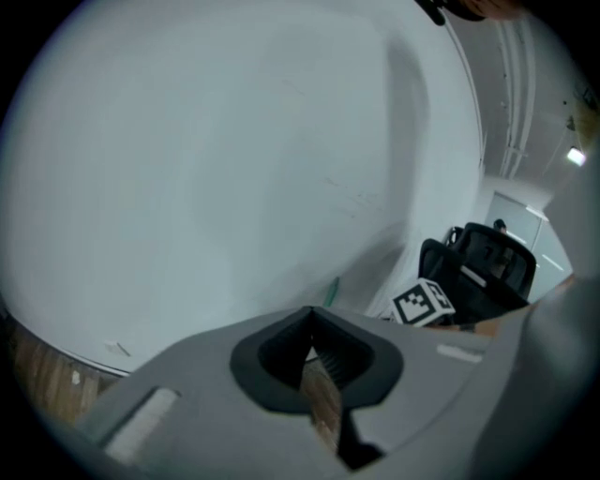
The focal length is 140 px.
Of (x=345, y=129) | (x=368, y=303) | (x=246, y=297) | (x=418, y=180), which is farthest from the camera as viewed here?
(x=368, y=303)

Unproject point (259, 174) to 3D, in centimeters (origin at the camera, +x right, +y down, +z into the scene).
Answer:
(-7.1, -10.0, 20.4)

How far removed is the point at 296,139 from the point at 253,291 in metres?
0.299

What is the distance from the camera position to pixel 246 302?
11.01 inches

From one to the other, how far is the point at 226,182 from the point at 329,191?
183 mm

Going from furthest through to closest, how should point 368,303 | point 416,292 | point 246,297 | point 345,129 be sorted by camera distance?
1. point 368,303
2. point 246,297
3. point 345,129
4. point 416,292

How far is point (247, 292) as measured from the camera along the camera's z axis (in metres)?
0.271

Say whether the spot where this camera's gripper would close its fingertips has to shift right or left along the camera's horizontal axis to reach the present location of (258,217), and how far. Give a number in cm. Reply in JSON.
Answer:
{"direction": "left", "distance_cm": 8.6}

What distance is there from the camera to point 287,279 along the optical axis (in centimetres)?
30.6

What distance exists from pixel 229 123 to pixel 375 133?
0.935 ft

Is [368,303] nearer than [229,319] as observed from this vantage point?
No

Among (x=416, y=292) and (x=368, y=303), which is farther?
(x=368, y=303)

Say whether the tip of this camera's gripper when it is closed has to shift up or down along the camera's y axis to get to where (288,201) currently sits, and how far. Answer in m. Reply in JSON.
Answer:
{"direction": "up", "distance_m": 0.119}

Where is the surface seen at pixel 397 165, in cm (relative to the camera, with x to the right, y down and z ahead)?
(24.1, -19.2, 30.6)

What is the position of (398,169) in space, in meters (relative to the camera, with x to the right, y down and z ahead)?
(0.251, -0.186, 0.313)

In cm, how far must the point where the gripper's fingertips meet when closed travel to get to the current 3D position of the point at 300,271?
20.6

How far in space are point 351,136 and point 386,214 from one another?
0.752 feet

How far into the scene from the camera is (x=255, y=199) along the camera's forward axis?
216 mm

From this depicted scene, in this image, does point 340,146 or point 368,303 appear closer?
point 340,146

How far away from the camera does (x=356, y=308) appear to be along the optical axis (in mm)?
534

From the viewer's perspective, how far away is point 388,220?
0.374 meters

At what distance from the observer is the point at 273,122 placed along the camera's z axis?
17.7 centimetres

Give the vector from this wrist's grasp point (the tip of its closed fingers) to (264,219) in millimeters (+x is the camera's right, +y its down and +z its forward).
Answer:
(-76, -86, 126)

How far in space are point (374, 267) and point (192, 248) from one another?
1.654ft

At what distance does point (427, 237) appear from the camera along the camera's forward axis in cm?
58.2

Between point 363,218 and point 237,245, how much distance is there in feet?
0.927

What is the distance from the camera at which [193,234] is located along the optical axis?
0.634 ft
